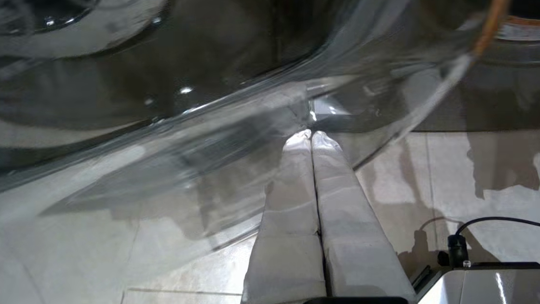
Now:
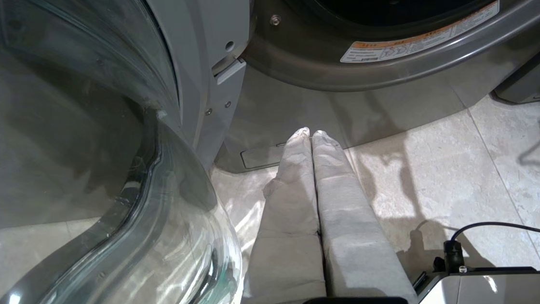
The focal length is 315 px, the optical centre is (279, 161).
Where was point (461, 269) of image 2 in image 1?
[465, 263]
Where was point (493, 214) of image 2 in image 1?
[499, 209]
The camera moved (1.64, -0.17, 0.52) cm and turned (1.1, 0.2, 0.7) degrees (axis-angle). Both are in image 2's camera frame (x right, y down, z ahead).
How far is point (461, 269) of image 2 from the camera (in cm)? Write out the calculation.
In image 1: (465, 263)
Lens distortion: small
Corrected for the turn = (465, 263) rotated by (-1.1, -0.2, -0.7) degrees = (466, 267)
Parallax in x = 466 - 461 = 5 px, too small to triangulate
Depth by eye: about 45.2 cm
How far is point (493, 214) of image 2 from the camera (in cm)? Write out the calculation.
In image 1: (499, 209)
Lens distortion: small
Corrected for the turn = (499, 209) rotated by (-1.1, -0.2, -0.7) degrees = (499, 212)
Parallax in x = 499 - 493 = 6 px, too small to triangulate
Depth by eye: about 71.5 cm
